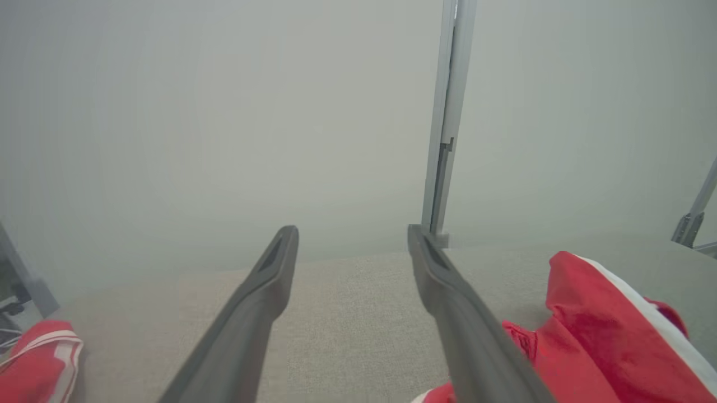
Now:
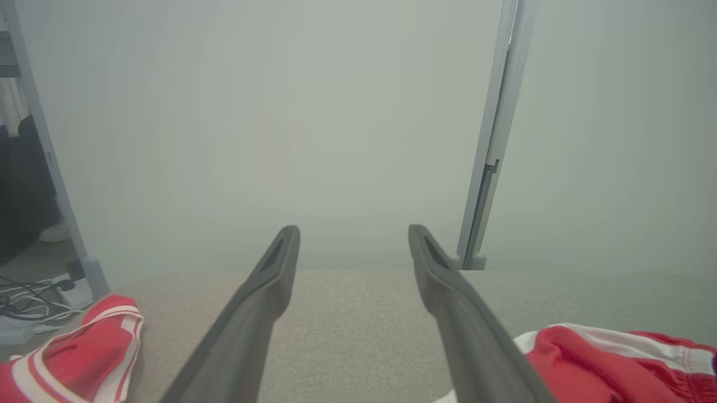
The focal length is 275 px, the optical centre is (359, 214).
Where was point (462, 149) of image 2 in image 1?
[417, 129]
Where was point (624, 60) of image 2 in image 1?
[566, 30]
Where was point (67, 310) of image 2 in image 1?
[17, 335]
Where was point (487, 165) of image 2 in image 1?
[443, 144]
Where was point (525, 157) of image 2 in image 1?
[478, 132]
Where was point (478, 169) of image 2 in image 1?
[435, 148]
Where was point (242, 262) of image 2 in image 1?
[202, 264]
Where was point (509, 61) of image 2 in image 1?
[456, 36]
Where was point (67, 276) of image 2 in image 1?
[14, 299]
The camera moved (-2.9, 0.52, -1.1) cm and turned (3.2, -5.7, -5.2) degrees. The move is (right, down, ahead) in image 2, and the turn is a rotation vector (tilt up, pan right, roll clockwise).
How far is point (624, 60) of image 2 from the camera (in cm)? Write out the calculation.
Match in image 1: (566, 30)
Lens distortion: too large to triangulate
Depth ≈ 60.7 cm
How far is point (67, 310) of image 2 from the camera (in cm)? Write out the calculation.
Match in image 1: (17, 335)
Lens distortion: too large to triangulate
Depth ≈ 77.3 cm
